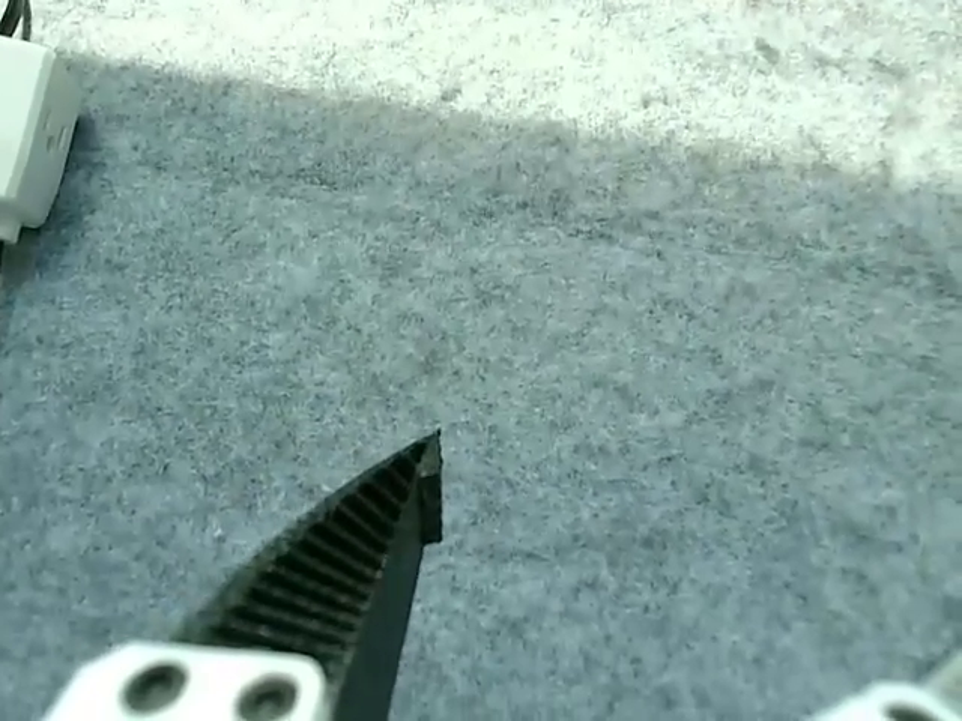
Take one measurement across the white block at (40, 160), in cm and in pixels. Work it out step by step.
Physical span ≈ 5.1 cm
Edges: (40, 45), (40, 226)
Span in the image = 226 - 45 = 181 px
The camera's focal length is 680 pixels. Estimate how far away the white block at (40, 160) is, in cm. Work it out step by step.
Distance from the camera = focal length · physical span / span in the image = 680 · 5.1 / 181 = 19.2 cm
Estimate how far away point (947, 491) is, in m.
0.164
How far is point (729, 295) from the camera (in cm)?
18.3
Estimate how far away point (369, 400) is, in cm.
18.2
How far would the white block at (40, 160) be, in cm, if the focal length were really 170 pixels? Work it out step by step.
Distance from the camera = focal length · physical span / span in the image = 170 · 5.1 / 181 = 4.8 cm
